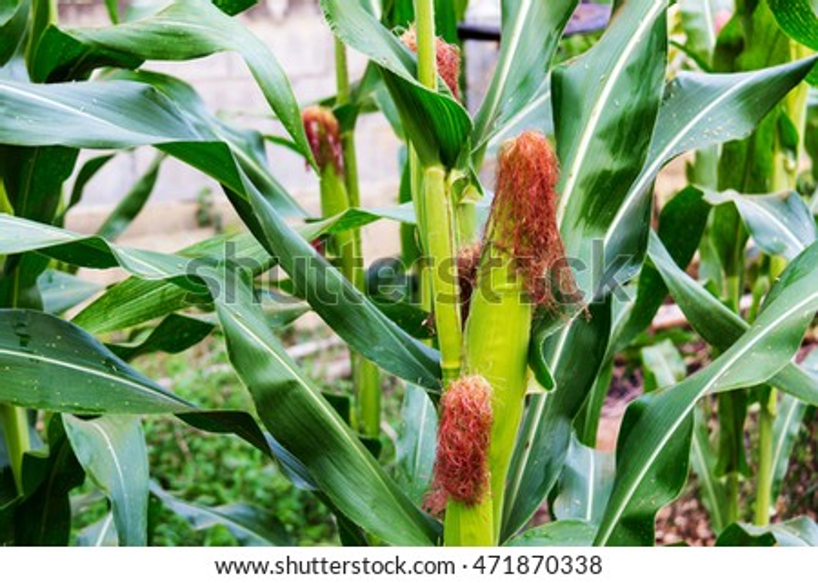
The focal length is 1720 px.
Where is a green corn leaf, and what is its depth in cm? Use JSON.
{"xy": [313, 420], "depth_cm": 104.3}
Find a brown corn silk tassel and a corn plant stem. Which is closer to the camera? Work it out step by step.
Brown corn silk tassel: at (531, 218), depth ≈ 98.7 cm
Corn plant stem: at (357, 276), depth ≈ 150.9 cm
Comparison: 98.7 < 150.9
Answer: brown corn silk tassel
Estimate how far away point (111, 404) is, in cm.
107.5
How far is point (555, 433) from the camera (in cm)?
114.0
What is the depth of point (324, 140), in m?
1.514
